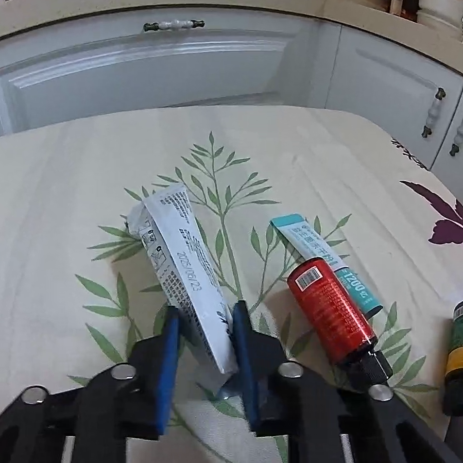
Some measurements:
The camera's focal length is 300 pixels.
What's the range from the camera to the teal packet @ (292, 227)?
7.4 in
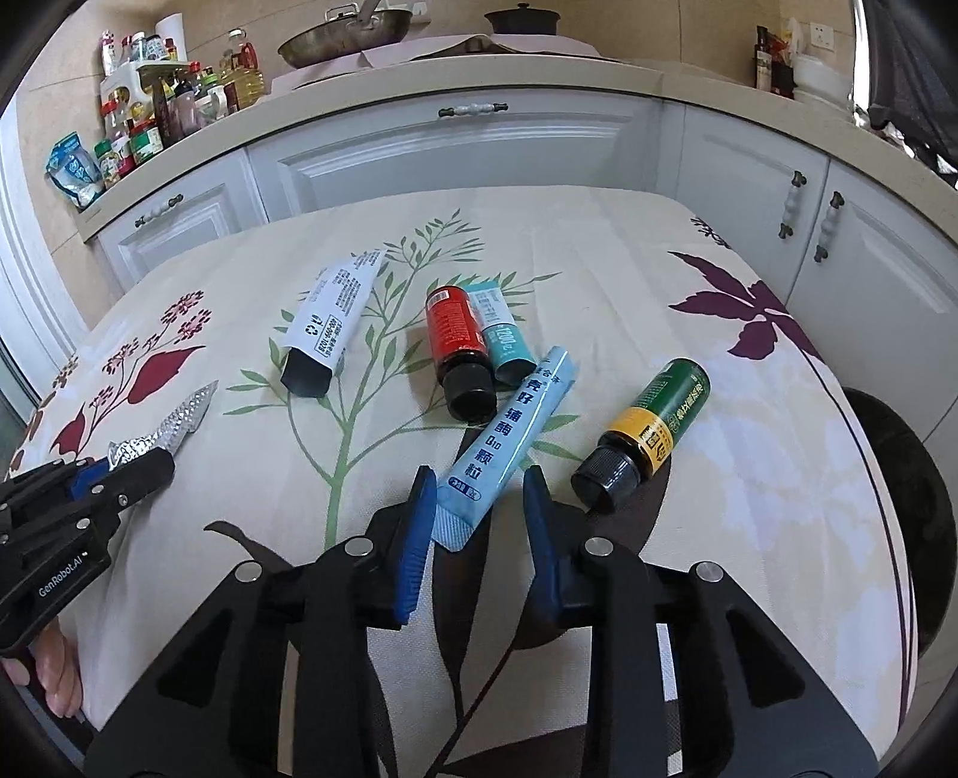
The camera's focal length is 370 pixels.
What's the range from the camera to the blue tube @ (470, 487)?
4.7 in
